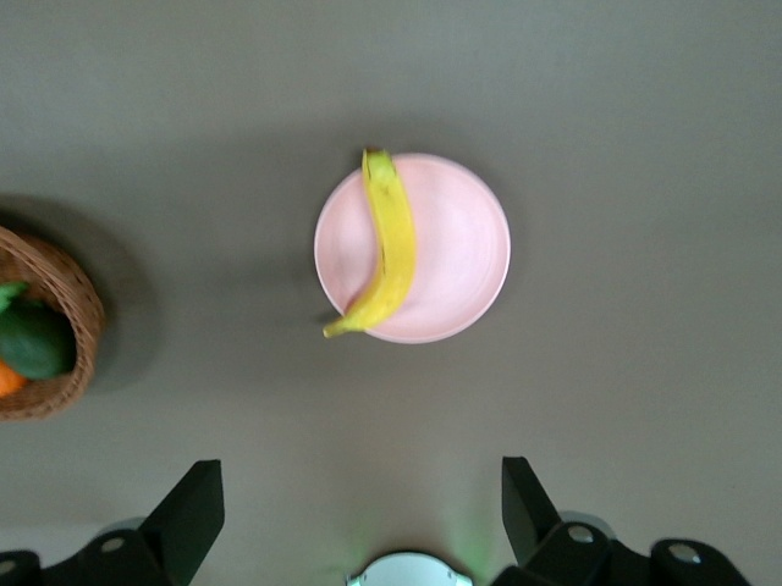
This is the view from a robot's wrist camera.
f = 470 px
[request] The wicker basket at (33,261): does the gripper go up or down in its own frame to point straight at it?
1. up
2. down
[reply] 1.
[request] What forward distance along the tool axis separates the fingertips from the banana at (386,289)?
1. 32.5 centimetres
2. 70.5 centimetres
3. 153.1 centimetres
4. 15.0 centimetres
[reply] 1.
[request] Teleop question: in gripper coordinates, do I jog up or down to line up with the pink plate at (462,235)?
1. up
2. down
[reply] 1.
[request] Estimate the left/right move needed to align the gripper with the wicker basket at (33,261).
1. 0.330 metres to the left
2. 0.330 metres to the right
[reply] 1.
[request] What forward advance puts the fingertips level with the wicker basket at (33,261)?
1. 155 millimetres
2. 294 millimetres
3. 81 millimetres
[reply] 2.
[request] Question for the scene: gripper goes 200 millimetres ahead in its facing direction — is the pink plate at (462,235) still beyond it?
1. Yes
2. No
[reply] 1.
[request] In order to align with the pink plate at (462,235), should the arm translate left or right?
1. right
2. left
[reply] 1.
